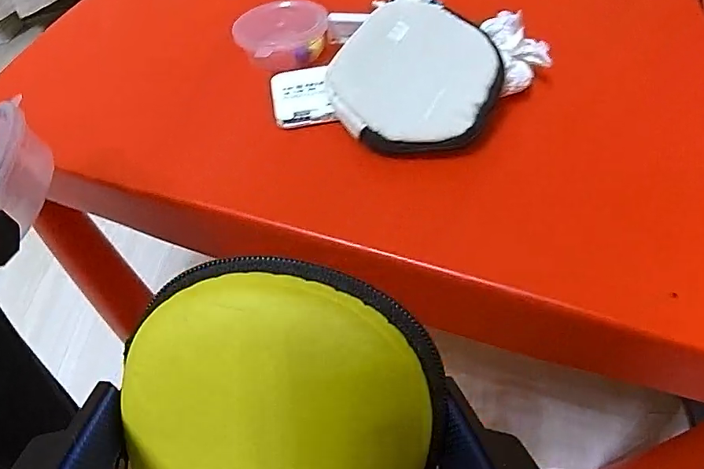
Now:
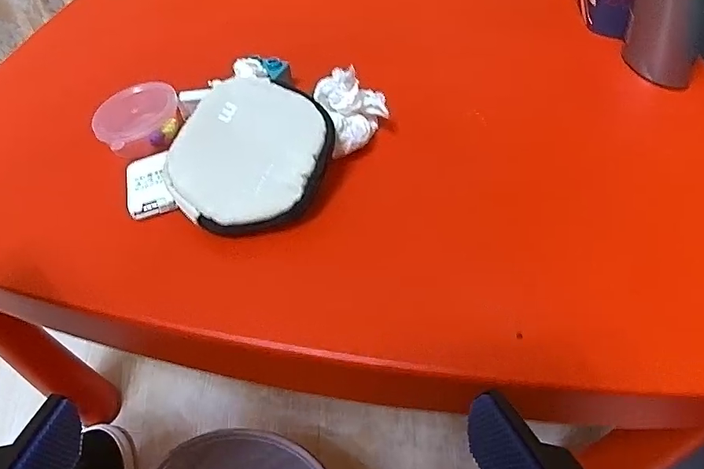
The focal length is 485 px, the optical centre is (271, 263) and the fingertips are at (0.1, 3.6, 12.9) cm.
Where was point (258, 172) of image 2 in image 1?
[429, 94]
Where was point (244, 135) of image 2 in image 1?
[415, 56]
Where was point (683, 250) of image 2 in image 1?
out of view
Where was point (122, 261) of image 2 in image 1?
[270, 169]
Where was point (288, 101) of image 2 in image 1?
[461, 30]
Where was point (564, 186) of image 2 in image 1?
[701, 165]
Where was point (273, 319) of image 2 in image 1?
[444, 243]
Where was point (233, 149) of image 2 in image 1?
[403, 68]
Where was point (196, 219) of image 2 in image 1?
[358, 133]
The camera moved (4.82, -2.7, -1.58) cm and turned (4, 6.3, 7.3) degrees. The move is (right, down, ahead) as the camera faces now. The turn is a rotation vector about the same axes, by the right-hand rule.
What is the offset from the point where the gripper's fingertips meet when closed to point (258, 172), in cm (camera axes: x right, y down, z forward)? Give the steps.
In image 1: (429, 94)
Lens distortion: too large to triangulate
Depth ~ 23.8 cm
Right of the camera = (x - centre x) * depth / focal length = (258 - 271) * 23.8 / 485 = -0.6 cm
Down from the camera = (y - centre y) * depth / focal length = (172 - 263) * 23.8 / 485 = -4.5 cm
Offset = (right, down, depth) - fingertips = (-0.6, -4.5, 23.8) - (0.1, 3.6, 12.9) = (-0.7, -8.1, 10.9) cm
Would the fingertips close on that exact spot? no
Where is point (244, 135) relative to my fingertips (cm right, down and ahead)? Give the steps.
In image 1: (415, 56)
Lens distortion: too large to triangulate
Depth ~ 24.2 cm
Right of the camera ~ -1.4 cm
Down from the camera ~ -6.6 cm
Offset = (right, down, depth) - fingertips = (-1.4, -6.6, 24.2) - (0.1, 3.6, 12.9) = (-1.5, -10.2, 11.3) cm
Would the fingertips close on that exact spot? no
